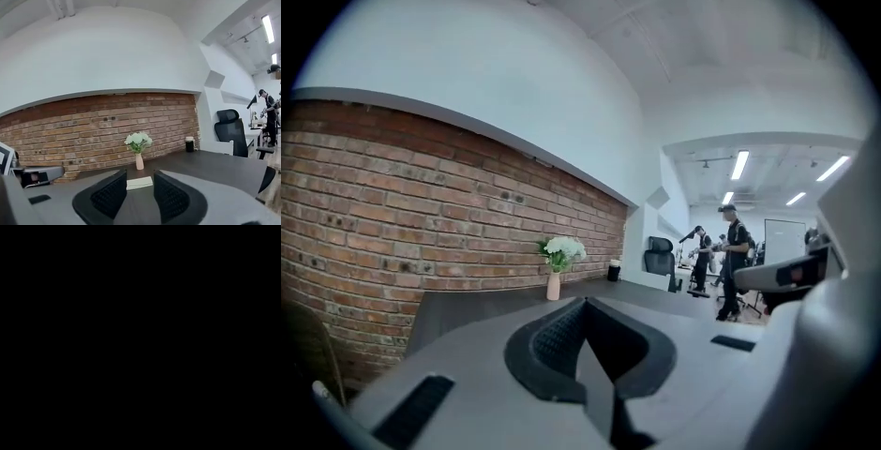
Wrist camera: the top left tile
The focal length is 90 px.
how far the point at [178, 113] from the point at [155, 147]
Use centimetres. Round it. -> 48 centimetres
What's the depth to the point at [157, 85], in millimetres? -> 858 millimetres
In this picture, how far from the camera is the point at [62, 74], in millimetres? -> 643 millimetres
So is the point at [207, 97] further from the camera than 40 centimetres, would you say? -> yes
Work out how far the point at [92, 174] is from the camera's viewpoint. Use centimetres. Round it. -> 57 centimetres
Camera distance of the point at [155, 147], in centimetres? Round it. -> 87 centimetres
